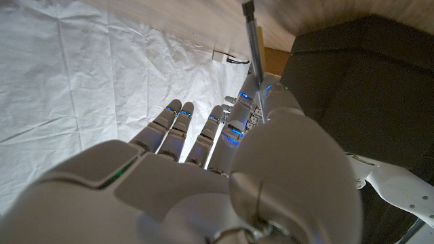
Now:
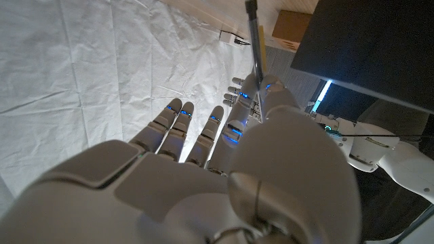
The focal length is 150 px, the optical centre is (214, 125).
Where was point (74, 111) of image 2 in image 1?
[71, 135]
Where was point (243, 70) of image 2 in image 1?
[236, 86]
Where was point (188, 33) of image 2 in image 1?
[182, 55]
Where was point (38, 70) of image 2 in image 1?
[38, 99]
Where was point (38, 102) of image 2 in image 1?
[36, 129]
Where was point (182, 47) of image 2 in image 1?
[176, 69]
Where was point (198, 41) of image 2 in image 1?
[192, 61]
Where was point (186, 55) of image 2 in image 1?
[180, 75]
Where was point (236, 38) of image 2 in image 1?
[228, 58]
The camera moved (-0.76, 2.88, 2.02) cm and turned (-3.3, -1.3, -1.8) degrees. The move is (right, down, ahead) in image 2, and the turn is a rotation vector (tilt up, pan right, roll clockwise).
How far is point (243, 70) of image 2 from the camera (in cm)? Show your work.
Same point in image 1: (236, 86)
Lens distortion: small, but non-square pixels can throw off triangulation
Estimated depth ≈ 104.6 cm
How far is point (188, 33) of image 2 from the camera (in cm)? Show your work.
Same point in image 1: (182, 55)
Lens distortion: small, but non-square pixels can throw off triangulation
Estimated depth ≈ 63.8 cm
